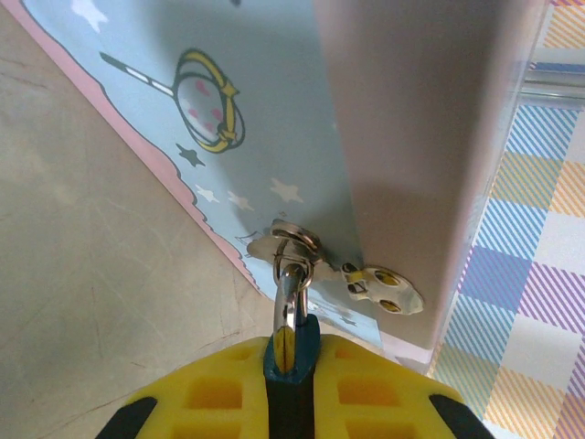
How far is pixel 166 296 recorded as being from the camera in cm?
11.2

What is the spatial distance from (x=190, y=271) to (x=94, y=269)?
0.03 metres

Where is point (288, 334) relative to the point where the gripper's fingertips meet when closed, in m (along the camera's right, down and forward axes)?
(-0.001, -0.012, -0.020)

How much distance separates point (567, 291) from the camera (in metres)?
0.55

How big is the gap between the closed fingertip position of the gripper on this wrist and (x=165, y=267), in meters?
0.04

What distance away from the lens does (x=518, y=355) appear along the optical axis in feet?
1.84

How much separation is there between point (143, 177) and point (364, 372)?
0.07 m

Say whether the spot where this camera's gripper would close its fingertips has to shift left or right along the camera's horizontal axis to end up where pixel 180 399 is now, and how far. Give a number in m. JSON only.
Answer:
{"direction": "left", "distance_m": 0.020}

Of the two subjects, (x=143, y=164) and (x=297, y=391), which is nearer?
(x=297, y=391)

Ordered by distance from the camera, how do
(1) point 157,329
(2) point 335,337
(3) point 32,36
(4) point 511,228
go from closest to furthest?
(3) point 32,36 < (2) point 335,337 < (1) point 157,329 < (4) point 511,228

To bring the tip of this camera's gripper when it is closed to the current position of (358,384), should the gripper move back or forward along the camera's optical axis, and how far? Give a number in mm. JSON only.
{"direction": "back", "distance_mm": 23}

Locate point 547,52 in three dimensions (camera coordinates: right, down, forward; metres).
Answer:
(0.404, -0.262, 0.553)

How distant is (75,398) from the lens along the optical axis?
0.09 m

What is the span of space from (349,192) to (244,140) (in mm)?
20

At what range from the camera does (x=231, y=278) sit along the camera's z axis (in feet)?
0.46

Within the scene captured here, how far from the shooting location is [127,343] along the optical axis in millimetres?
103

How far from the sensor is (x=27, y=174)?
69mm

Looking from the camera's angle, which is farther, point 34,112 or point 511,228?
point 511,228

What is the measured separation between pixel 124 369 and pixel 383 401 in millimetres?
76

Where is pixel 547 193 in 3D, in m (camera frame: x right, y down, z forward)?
(0.431, -0.045, 0.589)

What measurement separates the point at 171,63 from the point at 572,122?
74.6cm

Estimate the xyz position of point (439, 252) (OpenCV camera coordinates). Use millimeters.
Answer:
(25, 5, 59)

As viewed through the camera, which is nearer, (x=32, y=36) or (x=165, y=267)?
(x=32, y=36)

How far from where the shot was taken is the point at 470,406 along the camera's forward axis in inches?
22.02

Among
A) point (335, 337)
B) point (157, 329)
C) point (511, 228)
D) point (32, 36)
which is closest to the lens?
point (32, 36)

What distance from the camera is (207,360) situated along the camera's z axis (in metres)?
0.08
